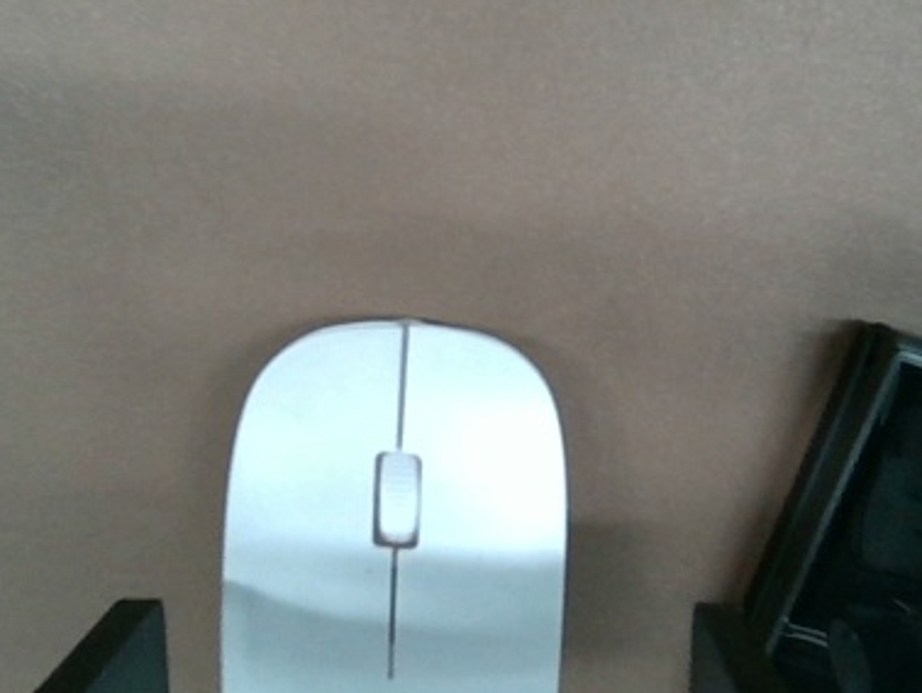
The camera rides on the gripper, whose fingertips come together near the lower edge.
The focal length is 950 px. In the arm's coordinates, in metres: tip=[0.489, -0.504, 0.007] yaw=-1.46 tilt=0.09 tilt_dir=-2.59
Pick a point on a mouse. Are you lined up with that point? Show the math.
Mouse: at (396, 486)
Spot straight below the gripper: (429, 665)
Error right in the picture ≈ -0.004 m
Error up in the picture ≈ 0.035 m
Picture right, in the arm's axes = (cos(yaw), sin(yaw)) = (cos(-1.46), sin(-1.46)) = (0.111, -0.994)
Picture up, in the arm's axes = (-sin(yaw), cos(yaw)) = (0.994, 0.111)
Move = error right × picture right + error up × picture up = -0.004 × (0.111, -0.994) + 0.035 × (0.994, 0.111) = (0.034, 0.008) m
Target = tip + move = (0.489, -0.504) + (0.034, 0.008) = (0.523, -0.496) m
Distance to move = √(0.034² + 0.008²) = 0.035 m
Lined up (within 0.02 m)? 0.035 ≥ 0.02, so no
